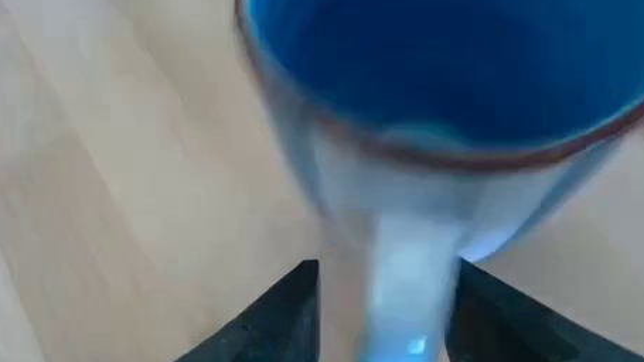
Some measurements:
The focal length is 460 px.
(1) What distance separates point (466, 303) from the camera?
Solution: Around 3.4 inches
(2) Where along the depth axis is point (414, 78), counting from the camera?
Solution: Around 6.4 inches
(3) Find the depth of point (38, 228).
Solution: Around 7.5 inches
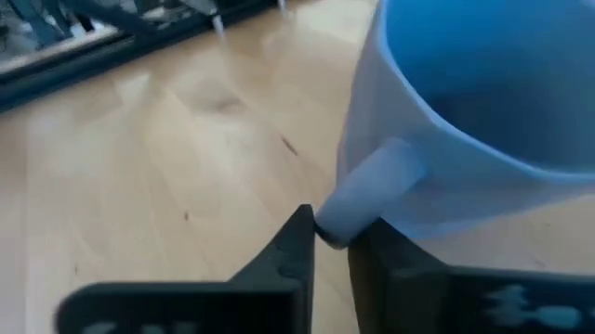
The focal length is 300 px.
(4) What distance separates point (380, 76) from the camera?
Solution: Around 3.4 inches
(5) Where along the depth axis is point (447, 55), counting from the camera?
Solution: Around 5.5 inches
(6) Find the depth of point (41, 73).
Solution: Around 13.9 inches
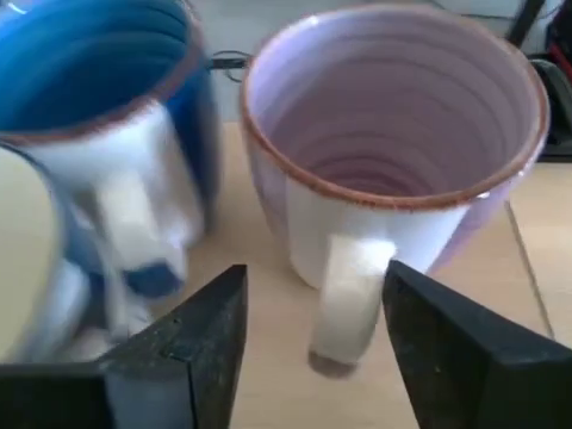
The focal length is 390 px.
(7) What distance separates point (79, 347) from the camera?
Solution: Around 3.5 inches
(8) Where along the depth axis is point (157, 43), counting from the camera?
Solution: Around 6.4 inches
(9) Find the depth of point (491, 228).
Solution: Around 8.0 inches
